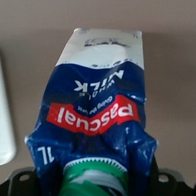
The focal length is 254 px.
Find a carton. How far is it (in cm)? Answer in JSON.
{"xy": [95, 96], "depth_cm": 13.8}
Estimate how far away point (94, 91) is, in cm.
14.1
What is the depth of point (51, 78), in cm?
14.8
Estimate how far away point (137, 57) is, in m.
0.173
